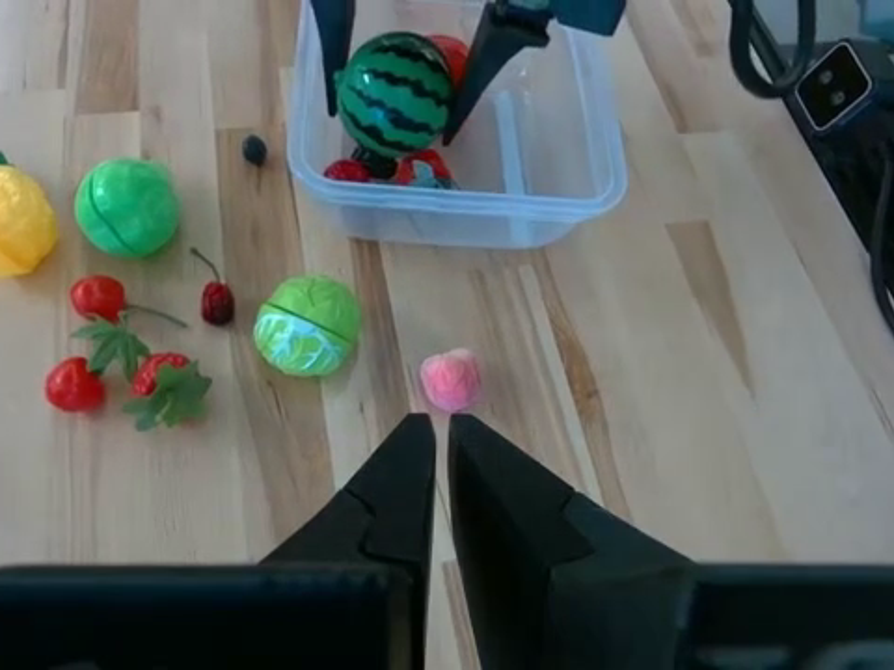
Q: If this photo were printed on thin paper and held up to a light, would the striped watermelon ball @ (395, 97) look to the right or left of the yellow fruit @ (0, 220) when seen from the back?
A: left
Q: For an arm entering from the right edge of the camera's view, which of the striped watermelon ball @ (395, 97) or the yellow fruit @ (0, 220) is first in line?
A: the striped watermelon ball
